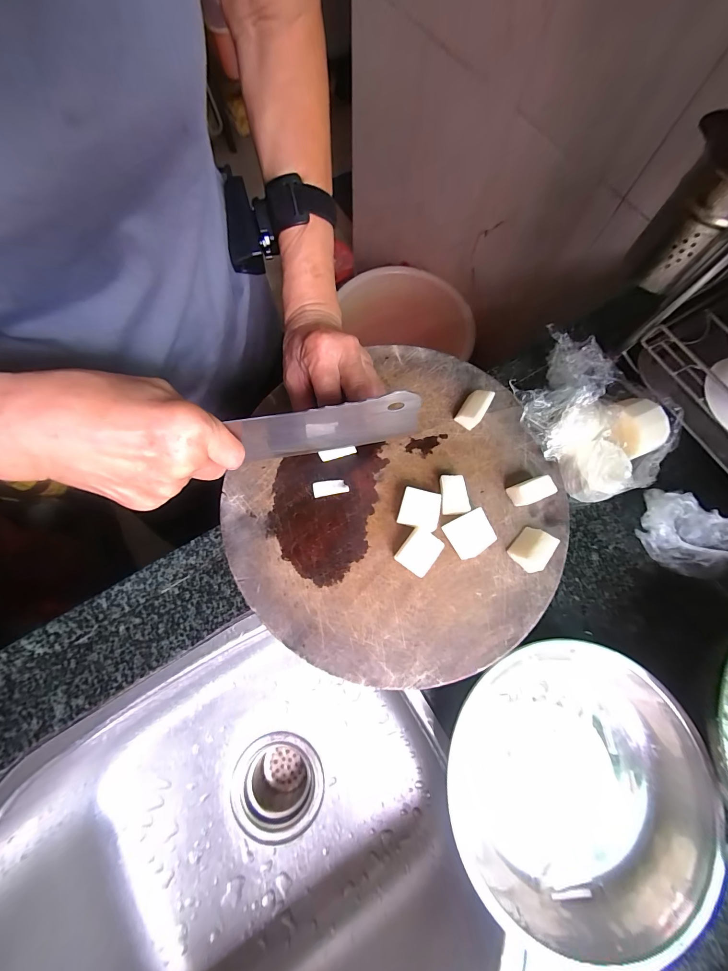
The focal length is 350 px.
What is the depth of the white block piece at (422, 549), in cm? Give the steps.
Opposite edges: (433, 533), (407, 569)
True size ≈ 3.8 cm
Size in the image = √((433 − 407)² + (569 − 533)²) = 44 px
Distance = focal length × true size / size in the image = 350 × 3.8 / 44 = 30.2 cm
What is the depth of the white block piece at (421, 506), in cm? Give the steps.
Opposite edges: (400, 505), (440, 515)
True size ≈ 3.5 cm
Size in the image = √((440 − 400)² + (515 − 505)²) = 41 px
Distance = focal length × true size / size in the image = 350 × 3.5 / 41 = 29.9 cm
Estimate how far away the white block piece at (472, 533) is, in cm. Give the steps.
Opposite edges: (451, 545), (490, 523)
True size ≈ 3.9 cm
Size in the image = √((490 − 451)² + (545 − 523)²) = 45 px
Distance = focal length × true size / size in the image = 350 × 3.9 / 45 = 30.3 cm
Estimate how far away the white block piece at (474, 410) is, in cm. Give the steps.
Opposite edges: (491, 390), (466, 429)
True size ≈ 4.4 cm
Size in the image = √((491 − 466)² + (429 − 390)²) = 46 px
Distance = focal length × true size / size in the image = 350 × 4.4 / 46 = 33.5 cm
